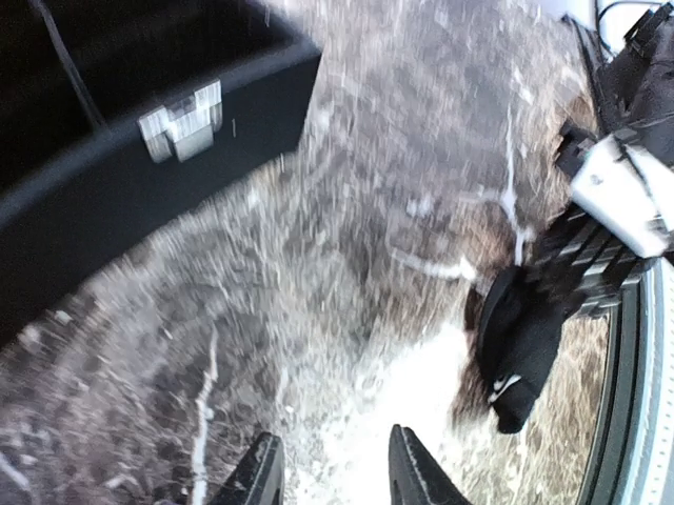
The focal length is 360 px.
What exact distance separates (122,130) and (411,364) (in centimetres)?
15.8

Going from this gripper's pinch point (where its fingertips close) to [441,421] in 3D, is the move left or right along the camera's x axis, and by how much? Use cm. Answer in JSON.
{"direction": "right", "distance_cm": 5.4}

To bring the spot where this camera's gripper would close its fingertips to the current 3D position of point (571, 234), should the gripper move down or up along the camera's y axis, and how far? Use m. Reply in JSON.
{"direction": "up", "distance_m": 0.058}

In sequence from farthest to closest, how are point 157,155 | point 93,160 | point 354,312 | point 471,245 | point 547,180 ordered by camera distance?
point 547,180 > point 471,245 > point 354,312 > point 157,155 > point 93,160

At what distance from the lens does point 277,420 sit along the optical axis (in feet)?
0.485

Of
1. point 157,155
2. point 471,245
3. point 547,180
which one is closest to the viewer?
point 157,155

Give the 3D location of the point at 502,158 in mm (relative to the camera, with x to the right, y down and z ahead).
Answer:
(126, -69, 235)

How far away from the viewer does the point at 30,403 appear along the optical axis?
4.79 inches

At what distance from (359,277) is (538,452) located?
0.150m

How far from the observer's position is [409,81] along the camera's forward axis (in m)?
0.242

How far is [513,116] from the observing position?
0.846ft

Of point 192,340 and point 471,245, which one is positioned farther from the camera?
point 471,245

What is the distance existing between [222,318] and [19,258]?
0.303 feet

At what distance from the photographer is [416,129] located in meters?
0.225

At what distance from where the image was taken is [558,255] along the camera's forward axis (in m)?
0.094

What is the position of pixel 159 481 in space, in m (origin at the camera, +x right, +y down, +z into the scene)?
(-0.075, 0.100, 0.126)

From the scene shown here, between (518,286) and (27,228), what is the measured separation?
0.230m

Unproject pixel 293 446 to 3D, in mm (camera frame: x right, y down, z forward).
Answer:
(-16, 86, 145)

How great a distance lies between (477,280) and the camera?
0.194m

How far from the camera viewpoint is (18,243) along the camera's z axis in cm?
9.3

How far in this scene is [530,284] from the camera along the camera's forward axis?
0.186m

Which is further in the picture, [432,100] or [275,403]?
[432,100]

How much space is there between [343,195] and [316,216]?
0.068ft

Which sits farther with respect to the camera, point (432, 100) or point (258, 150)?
point (432, 100)

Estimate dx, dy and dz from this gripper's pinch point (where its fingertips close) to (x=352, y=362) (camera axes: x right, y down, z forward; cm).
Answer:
(0.9, -0.1, 7.3)

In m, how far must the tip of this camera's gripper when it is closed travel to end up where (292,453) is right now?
0.067

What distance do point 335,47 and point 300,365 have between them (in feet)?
0.725
